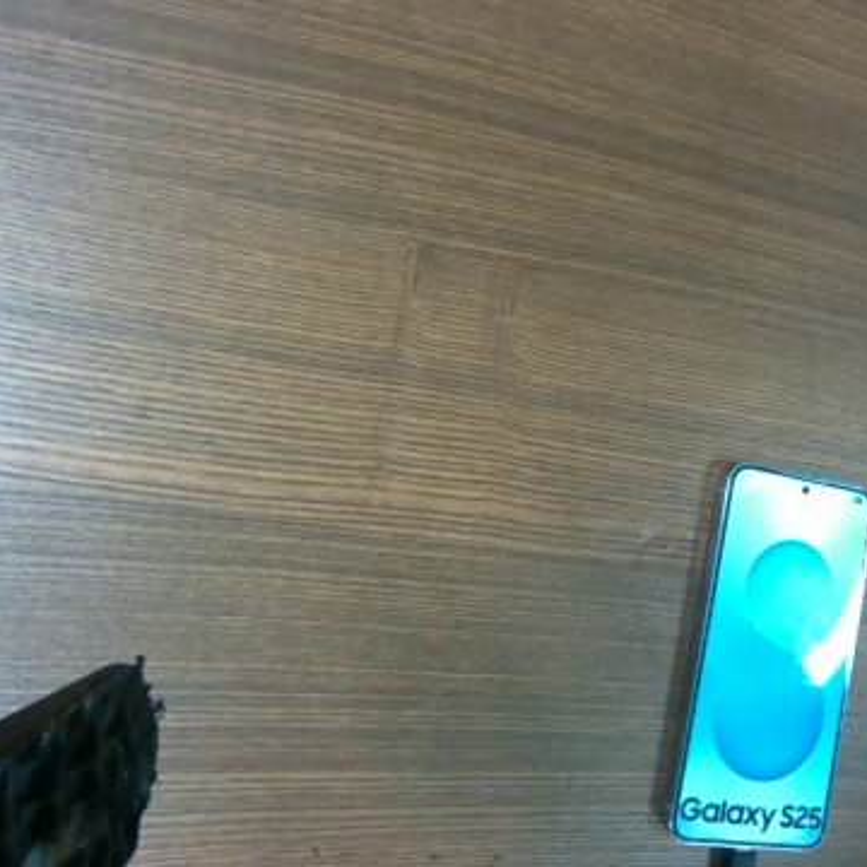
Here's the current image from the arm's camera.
can u tell if the phone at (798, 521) is left or right of gripper

right

What's the along-axis gap between the gripper tips and the phone (millimetres)?

194 mm

